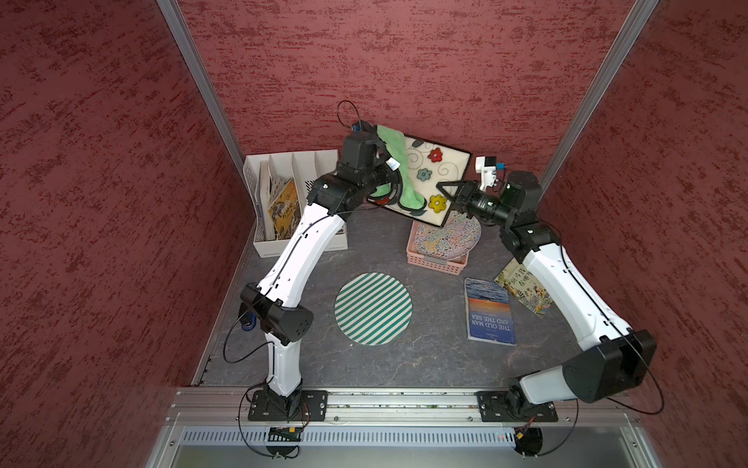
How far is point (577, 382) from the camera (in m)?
0.461
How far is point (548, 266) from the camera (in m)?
0.501
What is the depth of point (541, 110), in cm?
93.7
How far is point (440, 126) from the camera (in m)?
0.972
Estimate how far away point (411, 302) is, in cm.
94.3
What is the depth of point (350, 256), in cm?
107.4
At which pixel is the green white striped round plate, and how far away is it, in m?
(371, 309), 0.929 m
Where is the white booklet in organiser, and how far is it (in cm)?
(264, 187), 94.8 cm
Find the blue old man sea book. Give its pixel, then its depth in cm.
(488, 303), 93.6 cm
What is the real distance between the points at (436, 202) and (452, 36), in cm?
47.1
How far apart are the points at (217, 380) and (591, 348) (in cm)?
90.0
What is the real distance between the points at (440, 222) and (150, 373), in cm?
78.7
